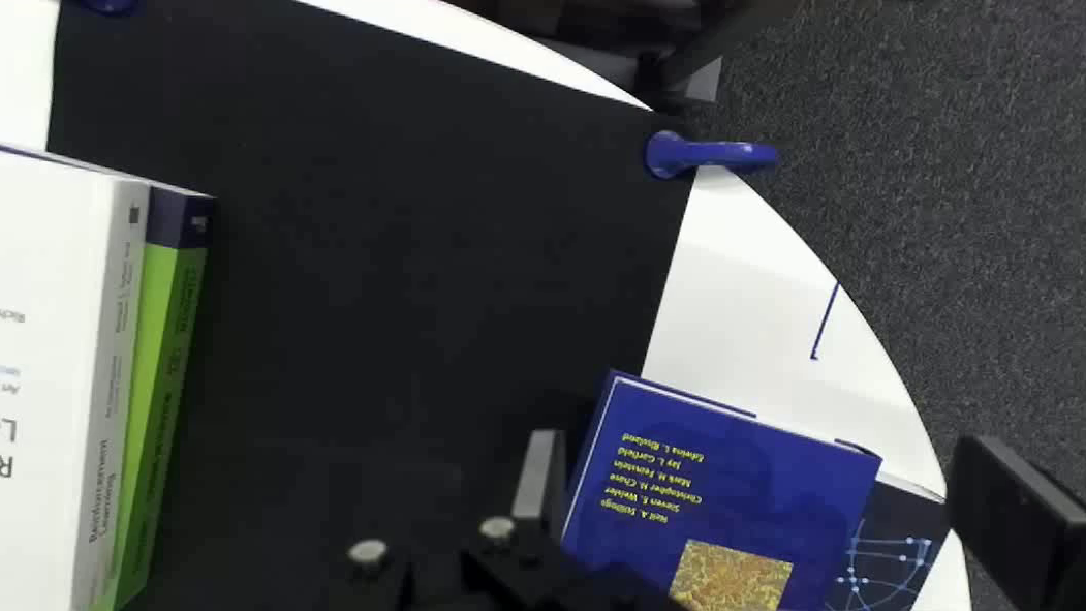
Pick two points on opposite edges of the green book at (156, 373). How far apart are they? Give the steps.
True size ≈ 25.1 cm
Edge pixels: (123, 608), (183, 193)
Size in pixels = √((183 − 123)² + (608 − 193)²) = 419 px
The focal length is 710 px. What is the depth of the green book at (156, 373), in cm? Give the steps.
Distance from the camera = focal length × true size / size in pixels = 710 × 25.1 / 419 = 42.5 cm
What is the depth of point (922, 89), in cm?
127.8
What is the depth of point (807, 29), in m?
1.218
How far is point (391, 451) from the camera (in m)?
0.467
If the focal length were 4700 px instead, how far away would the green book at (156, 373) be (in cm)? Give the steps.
Distance from the camera = focal length × true size / size in pixels = 4700 × 25.1 / 419 = 281.6 cm
